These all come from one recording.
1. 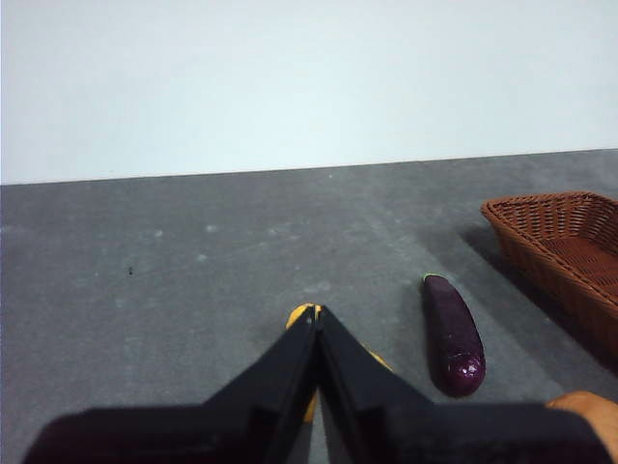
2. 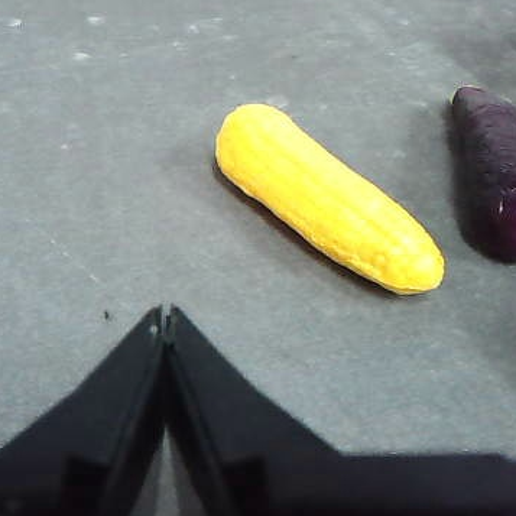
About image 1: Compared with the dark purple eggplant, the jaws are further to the left in the image.
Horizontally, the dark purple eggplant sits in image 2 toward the right.
